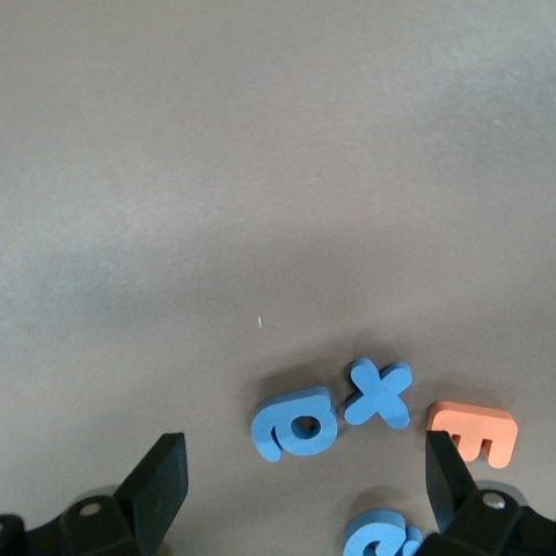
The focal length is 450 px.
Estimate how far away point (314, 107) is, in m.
0.15
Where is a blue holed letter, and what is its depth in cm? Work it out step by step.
Location: (279, 431)
Endpoints: (251, 434), (336, 416)
Apparent size = √((336 − 251)² + (434 − 416)²) = 87 px
True size ≈ 3.3 cm
Depth = focal length × true size ÷ apparent size = 450 × 3.3 ÷ 87 = 17.1 cm
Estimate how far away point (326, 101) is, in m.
0.15
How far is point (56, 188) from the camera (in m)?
0.16
